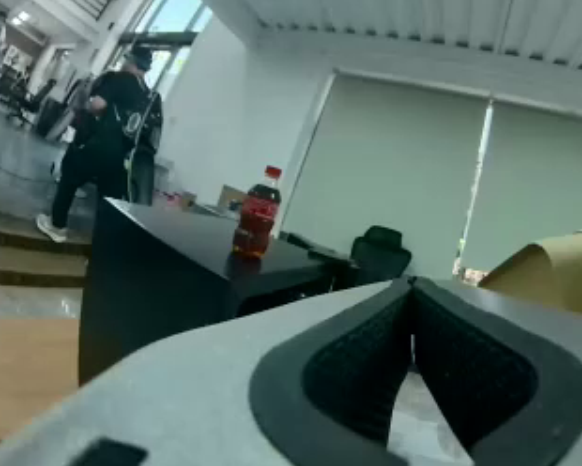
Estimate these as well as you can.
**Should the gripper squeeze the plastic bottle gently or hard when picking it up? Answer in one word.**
Gently

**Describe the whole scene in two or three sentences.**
The tilted view shows a bright indoor room with white walls, large pale blinds and a black office chair. A bottle of dark liquid with a red cap stands on a dark surface, and people in dark clothing are on the left. The black fingers of a gripper fill the lower part of the view.

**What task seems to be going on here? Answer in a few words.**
Possibly reaching for a bottle

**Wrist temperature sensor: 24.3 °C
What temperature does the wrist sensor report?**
The wrist sensor reports 24.3 °C.

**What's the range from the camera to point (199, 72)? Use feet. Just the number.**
11.6

